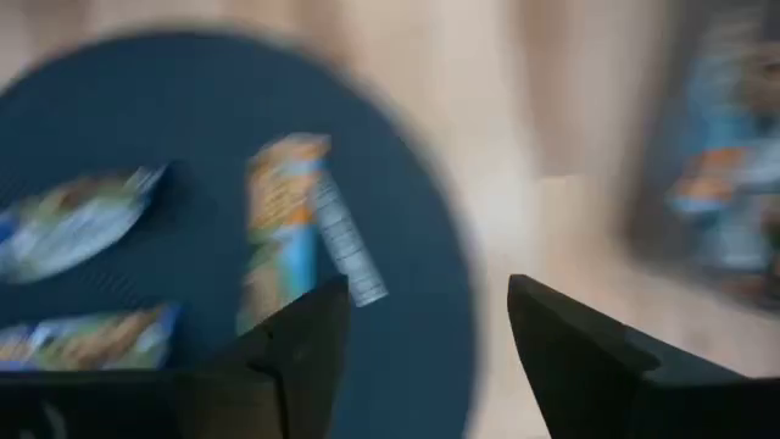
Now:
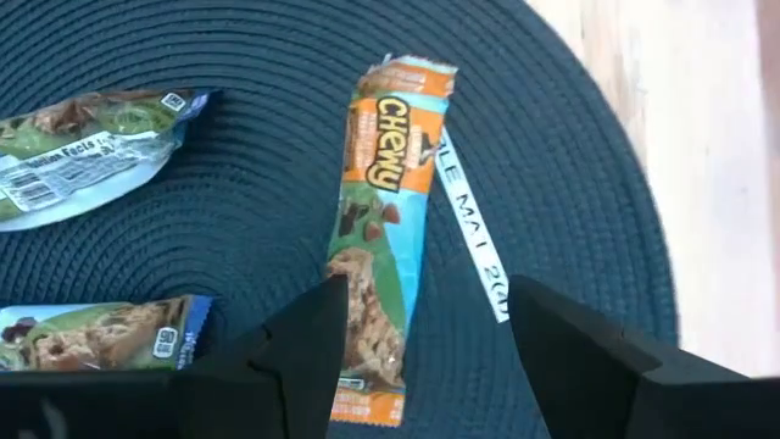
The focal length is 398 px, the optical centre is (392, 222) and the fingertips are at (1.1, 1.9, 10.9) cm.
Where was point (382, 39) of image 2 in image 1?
[279, 122]
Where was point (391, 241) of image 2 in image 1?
[282, 262]
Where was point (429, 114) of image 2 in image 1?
[306, 170]
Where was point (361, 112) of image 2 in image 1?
[259, 177]
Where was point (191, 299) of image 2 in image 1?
[167, 304]
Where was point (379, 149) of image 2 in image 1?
[272, 200]
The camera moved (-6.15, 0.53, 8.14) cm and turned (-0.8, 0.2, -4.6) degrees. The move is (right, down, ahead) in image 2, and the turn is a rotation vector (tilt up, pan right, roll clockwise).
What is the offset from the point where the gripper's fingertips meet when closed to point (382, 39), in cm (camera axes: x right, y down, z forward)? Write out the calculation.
Same point in image 1: (279, 122)
Lens distortion: small
With the camera's turn undone = (279, 122) rotated by (0.8, -0.2, 4.6) degrees = (286, 107)
Parallax in x = 286 - 382 = -96 px
Pixels from centre = 286 - 392 = -106 px
Depth = (focal length · move right - pixels from centre · move ahead) / parallax = (398 · (-6.15) - (-106) · 8.14) / (-96) = (-2447.7 - (-862.84)) / (-96) = -1584.86 / (-96) = 16.5 cm
Right of the camera = (x - centre x) · depth / focal length = (382 - 392) · 16.5 / 398 = -0.4 cm
Down from the camera = (y - centre y) · depth / focal length = (39 - 222) · 16.5 / 398 = -7.6 cm
From the fingertips = (right, down, depth) - fingertips = (-0.4, -7.6, 16.5) - (1.1, 1.9, 10.9) = (-1.5, -9.5, 5.6) cm
Is that point where the fingertips would close? no
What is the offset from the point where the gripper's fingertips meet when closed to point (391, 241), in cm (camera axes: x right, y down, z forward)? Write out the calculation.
Same point in image 1: (282, 262)
Lens distortion: small
With the camera's turn undone = (282, 262) rotated by (0.8, -0.2, 4.6) degrees = (278, 247)
Parallax in x = 278 - 391 = -113 px
Pixels from centre = 278 - 392 = -114 px
Depth = (focal length · move right - pixels from centre · move ahead) / parallax = (398 · (-6.15) - (-114) · 8.14) / (-113) = (-2447.7 - (-927.96)) / (-113) = -1519.74 / (-113) = 13.4 cm
Right of the camera = (x - centre x) · depth / focal length = (391 - 392) · 13.4 / 398 = 0.0 cm
Down from the camera = (y - centre y) · depth / focal length = (241 - 222) · 13.4 / 398 = 0.6 cm
From the fingertips = (right, down, depth) - fingertips = (0.0, 0.6, 13.4) - (1.1, 1.9, 10.9) = (-1.1, -1.3, 2.5) cm
Is that point where the fingertips would close? no
